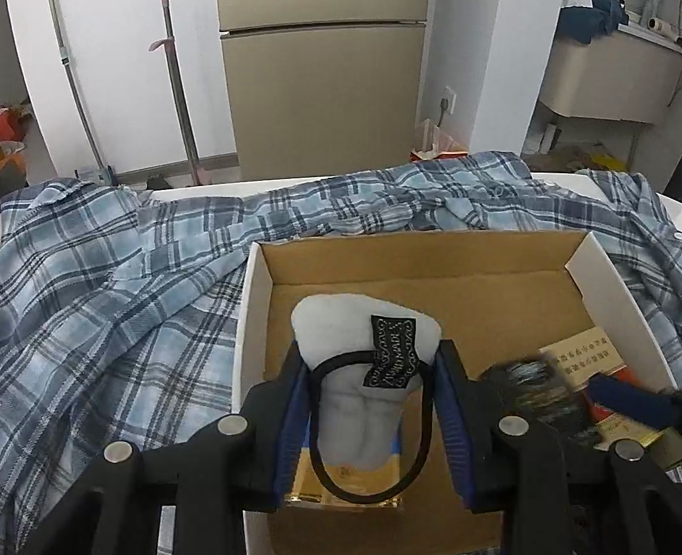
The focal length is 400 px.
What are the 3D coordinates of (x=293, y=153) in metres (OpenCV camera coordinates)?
(-0.140, -0.353, 1.083)

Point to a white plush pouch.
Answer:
[366, 367]

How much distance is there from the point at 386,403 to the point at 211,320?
166mm

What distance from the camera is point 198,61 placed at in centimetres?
122.6

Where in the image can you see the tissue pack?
(534, 386)

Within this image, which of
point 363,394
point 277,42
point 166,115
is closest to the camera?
point 363,394

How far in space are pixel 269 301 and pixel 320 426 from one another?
0.463ft

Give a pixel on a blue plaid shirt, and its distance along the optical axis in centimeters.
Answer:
[84,329], 21.6 centimeters

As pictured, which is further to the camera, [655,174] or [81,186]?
[655,174]

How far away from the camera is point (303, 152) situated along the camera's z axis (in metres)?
1.086

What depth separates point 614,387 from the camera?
15.6cm

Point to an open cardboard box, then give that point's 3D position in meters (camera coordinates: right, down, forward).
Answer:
(425, 283), at (0.058, 0.005, 0.267)

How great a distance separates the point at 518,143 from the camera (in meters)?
1.283

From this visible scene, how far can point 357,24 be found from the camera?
2.719 feet

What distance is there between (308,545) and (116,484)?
0.450 feet

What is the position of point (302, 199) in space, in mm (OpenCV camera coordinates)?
(-32, -63, 318)

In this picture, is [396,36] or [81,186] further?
[396,36]

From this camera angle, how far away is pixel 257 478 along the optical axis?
69mm

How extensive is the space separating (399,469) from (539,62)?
1310 mm

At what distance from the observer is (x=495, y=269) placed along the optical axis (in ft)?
0.879

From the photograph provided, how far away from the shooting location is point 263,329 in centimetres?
23.5
